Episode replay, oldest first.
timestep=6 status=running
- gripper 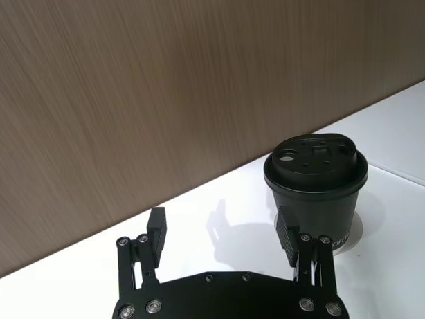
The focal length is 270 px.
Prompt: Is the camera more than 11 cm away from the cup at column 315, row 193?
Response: yes

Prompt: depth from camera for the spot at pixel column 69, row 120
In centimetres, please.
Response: 30.8 cm

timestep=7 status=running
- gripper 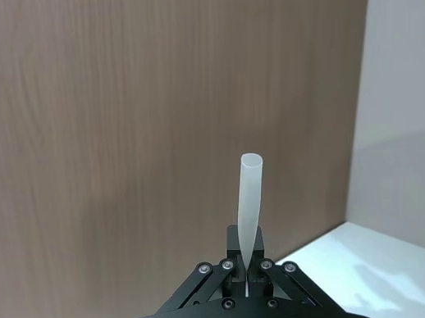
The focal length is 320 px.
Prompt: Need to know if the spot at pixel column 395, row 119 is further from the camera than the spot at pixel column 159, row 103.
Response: yes

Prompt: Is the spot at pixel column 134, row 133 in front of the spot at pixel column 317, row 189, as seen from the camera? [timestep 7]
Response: yes

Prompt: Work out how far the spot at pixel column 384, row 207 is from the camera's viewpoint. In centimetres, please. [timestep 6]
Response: 29.5 cm

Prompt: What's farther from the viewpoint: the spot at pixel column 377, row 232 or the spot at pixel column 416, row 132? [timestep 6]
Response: the spot at pixel column 416, row 132

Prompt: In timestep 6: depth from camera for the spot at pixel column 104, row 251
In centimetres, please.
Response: 33.0 cm

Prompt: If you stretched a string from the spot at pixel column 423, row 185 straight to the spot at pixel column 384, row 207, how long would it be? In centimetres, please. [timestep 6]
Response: 6.6 cm

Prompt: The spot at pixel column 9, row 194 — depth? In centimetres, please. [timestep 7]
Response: 31.4 cm

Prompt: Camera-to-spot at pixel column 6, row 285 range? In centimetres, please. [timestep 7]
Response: 32.9 cm

